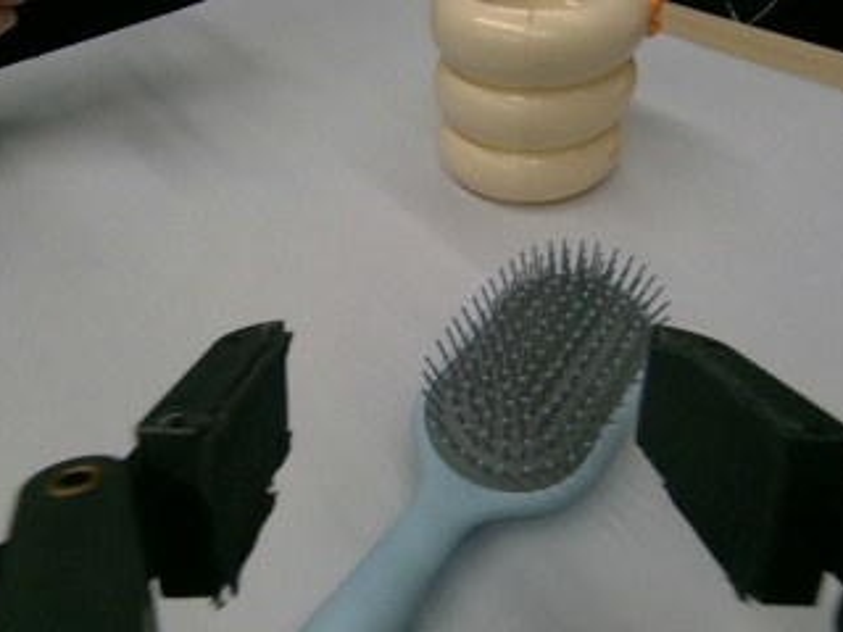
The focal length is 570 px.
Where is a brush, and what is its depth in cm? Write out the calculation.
Position in the image: (525, 406)
Endpoints: (417, 421), (582, 497)
Size in the image = √((582 − 417)² + (497 − 421)²) = 182 px
True size ≈ 6.2 cm
Depth = focal length × true size / size in the image = 570 × 6.2 / 182 = 19.4 cm
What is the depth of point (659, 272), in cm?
26.8
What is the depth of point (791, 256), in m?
0.266
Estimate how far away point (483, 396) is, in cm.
20.6
